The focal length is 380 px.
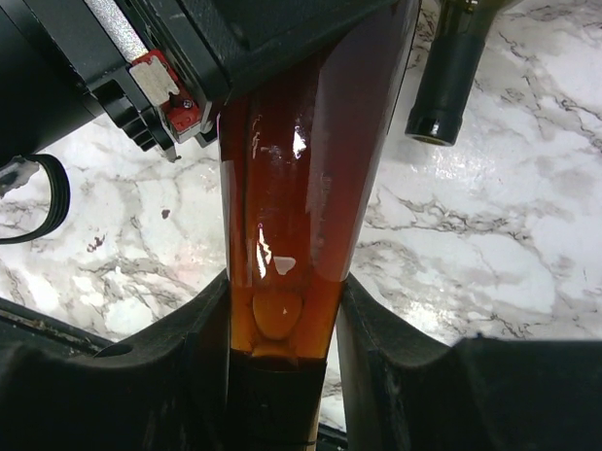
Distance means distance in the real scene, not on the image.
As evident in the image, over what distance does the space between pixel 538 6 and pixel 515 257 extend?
0.609ft

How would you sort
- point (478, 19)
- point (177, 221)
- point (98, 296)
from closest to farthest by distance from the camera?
point (478, 19)
point (177, 221)
point (98, 296)

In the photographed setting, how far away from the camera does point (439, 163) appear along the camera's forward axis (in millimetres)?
297

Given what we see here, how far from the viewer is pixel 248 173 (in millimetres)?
107

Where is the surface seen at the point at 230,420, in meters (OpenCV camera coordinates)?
(-0.021, 0.057, 0.112)

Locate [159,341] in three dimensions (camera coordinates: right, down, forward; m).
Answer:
(-0.029, 0.024, 0.079)

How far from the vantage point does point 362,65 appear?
10.1cm

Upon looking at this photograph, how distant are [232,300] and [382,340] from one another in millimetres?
53

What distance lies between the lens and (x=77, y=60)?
80 millimetres

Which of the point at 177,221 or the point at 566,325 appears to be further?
the point at 177,221

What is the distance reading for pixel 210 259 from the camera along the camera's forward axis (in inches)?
13.64

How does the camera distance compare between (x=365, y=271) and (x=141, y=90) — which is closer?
(x=141, y=90)

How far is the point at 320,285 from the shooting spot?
118mm

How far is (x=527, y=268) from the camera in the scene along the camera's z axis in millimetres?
289

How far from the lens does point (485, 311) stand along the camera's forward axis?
299 millimetres

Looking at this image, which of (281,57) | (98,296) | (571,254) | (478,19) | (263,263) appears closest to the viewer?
(281,57)

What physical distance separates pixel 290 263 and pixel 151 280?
287 millimetres

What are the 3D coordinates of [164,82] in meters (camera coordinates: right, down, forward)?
(-0.029, -0.031, 0.082)

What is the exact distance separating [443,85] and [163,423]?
21.5 centimetres

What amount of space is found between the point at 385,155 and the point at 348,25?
9.12 inches

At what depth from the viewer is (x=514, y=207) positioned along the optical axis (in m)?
0.29

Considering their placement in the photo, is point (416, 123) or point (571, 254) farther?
point (571, 254)
